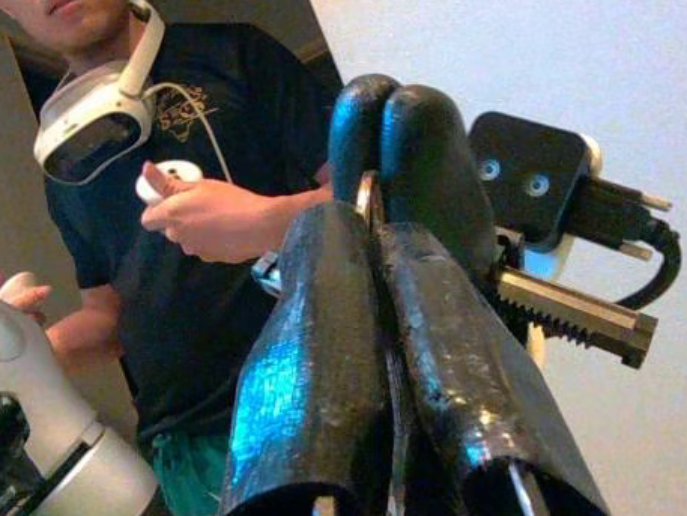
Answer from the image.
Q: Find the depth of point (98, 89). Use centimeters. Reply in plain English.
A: 78.4 cm, roughly.
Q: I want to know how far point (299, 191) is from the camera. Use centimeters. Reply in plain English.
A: I'd say 81.7 cm.
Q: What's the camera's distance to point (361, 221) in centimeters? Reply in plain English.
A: Estimated at 9.7 cm.
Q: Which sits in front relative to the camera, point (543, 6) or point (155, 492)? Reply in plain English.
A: Point (155, 492) is nearer.
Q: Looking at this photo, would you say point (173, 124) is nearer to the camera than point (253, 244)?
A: No.
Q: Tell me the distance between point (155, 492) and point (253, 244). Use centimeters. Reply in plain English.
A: Approximately 31.5 cm.
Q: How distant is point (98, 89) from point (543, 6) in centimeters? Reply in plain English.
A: My estimate is 56.8 cm.
